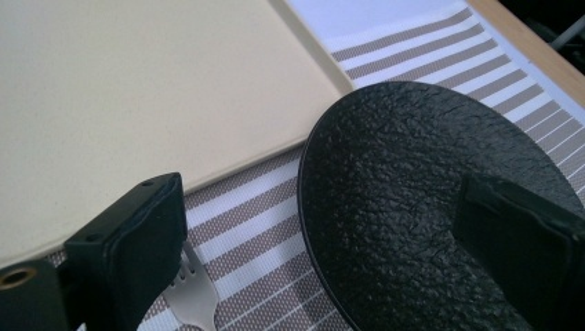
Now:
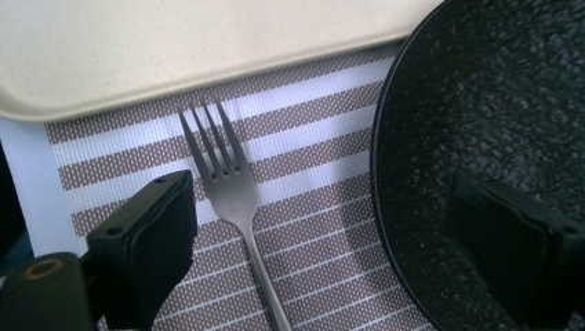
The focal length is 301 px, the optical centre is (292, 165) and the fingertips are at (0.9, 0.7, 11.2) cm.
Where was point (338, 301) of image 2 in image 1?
out of view
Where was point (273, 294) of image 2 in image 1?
out of view
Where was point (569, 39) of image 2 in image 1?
[419, 119]
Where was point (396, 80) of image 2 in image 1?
[306, 169]
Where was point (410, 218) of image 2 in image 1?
[351, 275]
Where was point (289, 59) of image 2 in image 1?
[221, 173]
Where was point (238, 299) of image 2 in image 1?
out of view
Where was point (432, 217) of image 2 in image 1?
[371, 270]
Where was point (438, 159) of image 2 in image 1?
[360, 221]
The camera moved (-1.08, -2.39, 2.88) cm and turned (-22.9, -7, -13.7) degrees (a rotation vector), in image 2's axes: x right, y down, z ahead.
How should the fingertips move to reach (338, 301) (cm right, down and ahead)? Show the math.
Same point in image 1: out of view, so can't triangulate
Depth by eye ≈ 15.6 cm
Right of the camera = (x − centre x) × depth / focal length = (338 − 292) × 15.6 / 301 = 2.4 cm
Down from the camera = (y − centre y) × depth / focal length = (301 − 165) × 15.6 / 301 = 7.0 cm
From the fingertips = (right, down, depth) − fingertips = (2.4, 7.0, 15.6) − (0.9, 0.7, 11.2) = (1.5, 6.3, 4.4) cm
Between the fingers? no
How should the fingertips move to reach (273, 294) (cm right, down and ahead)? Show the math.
Same point in image 1: out of view, so can't triangulate
Depth by eye ≈ 14.8 cm
Right of the camera = (x − centre x) × depth / focal length = (273 − 292) × 14.8 / 301 = -0.9 cm
Down from the camera = (y − centre y) × depth / focal length = (294 − 165) × 14.8 / 301 = 6.3 cm
From the fingertips = (right, down, depth) − fingertips = (-0.9, 6.3, 14.8) − (0.9, 0.7, 11.2) = (-1.8, 5.6, 3.6) cm
Between the fingers? no
